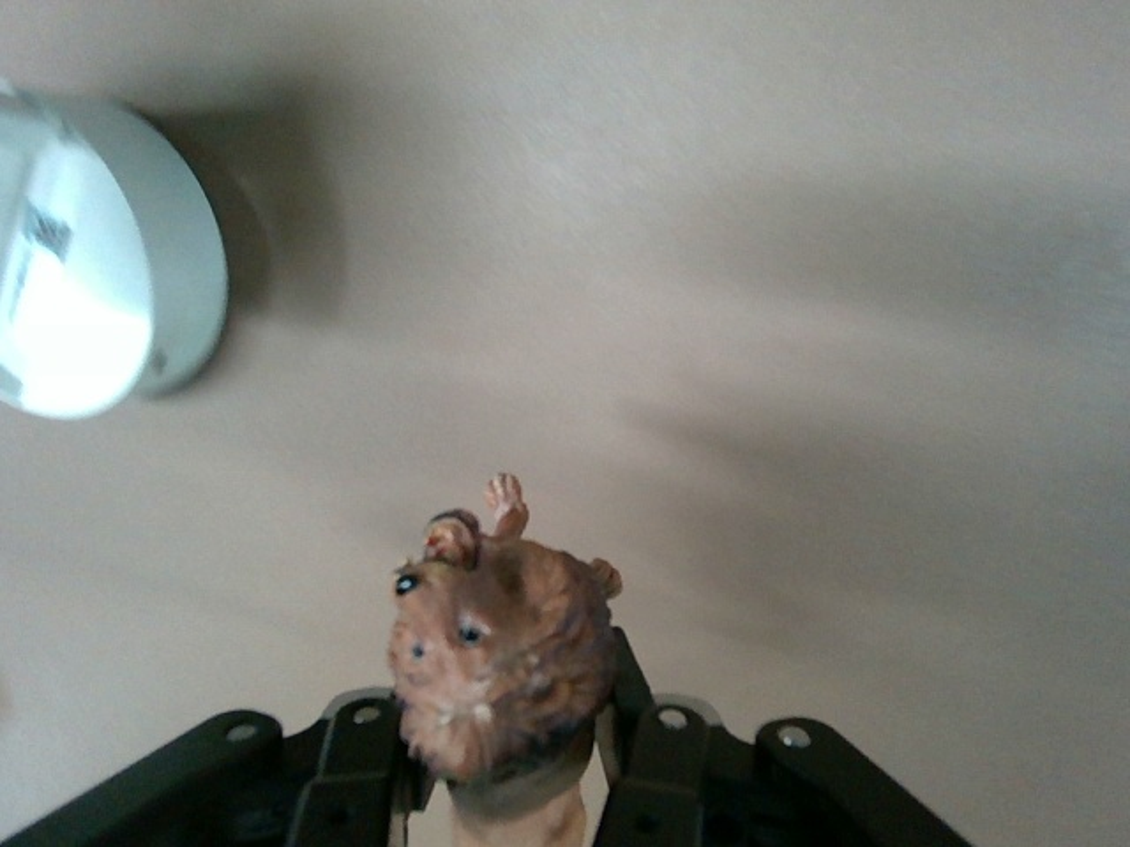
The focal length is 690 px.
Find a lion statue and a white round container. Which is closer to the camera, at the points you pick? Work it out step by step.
Lion statue: at (504, 653), depth: about 10.1 cm
White round container: at (99, 258), depth: about 23.5 cm
Compare the depths: 10.1 < 23.5
Closer: lion statue
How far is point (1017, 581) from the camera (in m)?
0.23
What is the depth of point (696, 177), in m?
0.21
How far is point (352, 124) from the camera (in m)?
0.23
